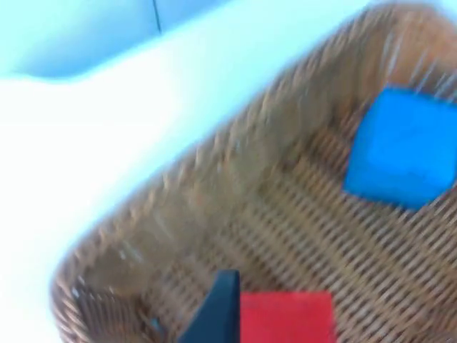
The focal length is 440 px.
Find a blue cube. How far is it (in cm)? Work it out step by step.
Pixel: (401, 149)
Edges: (393, 202), (420, 96)
Size in pixels = sqrt((420 - 393)**2 + (202 - 96)**2) = 109 px
Physical size ~ 6.7 cm
Depth = focal length * physical size / size in pixels = 440 * 6.7 / 109 = 27.0 cm
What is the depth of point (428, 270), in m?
0.277
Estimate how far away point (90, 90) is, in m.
0.328
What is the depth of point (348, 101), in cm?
30.8
